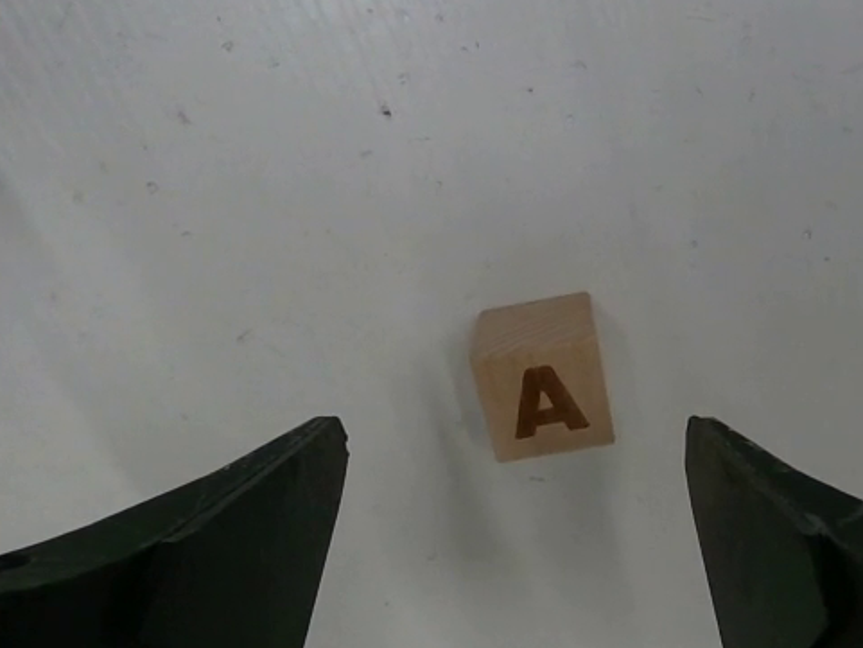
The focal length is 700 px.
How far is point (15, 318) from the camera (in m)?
0.187
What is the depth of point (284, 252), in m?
0.179
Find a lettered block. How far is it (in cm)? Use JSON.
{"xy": [535, 376], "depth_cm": 15.2}
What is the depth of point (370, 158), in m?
0.168
